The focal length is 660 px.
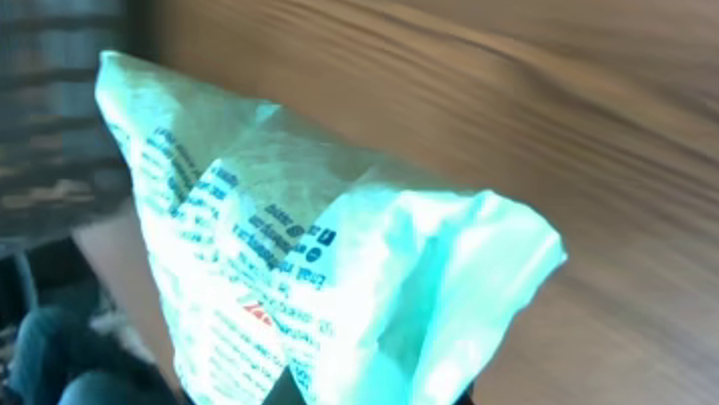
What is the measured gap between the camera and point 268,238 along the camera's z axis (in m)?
0.095

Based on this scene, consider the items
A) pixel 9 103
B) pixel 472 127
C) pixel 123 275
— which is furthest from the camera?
pixel 123 275

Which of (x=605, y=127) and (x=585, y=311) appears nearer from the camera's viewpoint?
(x=605, y=127)

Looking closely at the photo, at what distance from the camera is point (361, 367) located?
0.239 feet

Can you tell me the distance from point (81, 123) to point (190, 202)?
40.9 cm

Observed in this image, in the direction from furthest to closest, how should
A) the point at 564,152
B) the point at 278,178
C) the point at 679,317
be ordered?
the point at 564,152
the point at 679,317
the point at 278,178

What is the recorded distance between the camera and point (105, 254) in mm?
754

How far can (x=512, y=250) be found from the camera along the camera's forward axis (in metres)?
0.075

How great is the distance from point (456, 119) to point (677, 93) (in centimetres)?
9.3

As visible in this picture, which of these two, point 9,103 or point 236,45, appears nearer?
point 236,45

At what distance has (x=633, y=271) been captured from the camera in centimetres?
21.1

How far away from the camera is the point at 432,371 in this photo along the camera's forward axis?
7.4 centimetres

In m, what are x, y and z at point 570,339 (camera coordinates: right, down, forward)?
(0.077, 0.049, 0.238)

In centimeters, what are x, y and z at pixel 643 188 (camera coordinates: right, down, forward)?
(8.9, -0.4, 20.1)

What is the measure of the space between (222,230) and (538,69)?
0.154 meters

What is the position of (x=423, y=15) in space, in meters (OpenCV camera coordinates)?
(0.027, -0.077, 0.262)

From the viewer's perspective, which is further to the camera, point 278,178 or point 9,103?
point 9,103

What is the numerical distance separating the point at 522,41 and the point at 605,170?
0.176 ft

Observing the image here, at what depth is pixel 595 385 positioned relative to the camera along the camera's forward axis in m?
0.234

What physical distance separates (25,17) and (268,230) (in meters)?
0.403

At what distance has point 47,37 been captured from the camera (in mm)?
435

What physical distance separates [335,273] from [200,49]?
0.398 m

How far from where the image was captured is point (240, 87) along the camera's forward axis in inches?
16.12
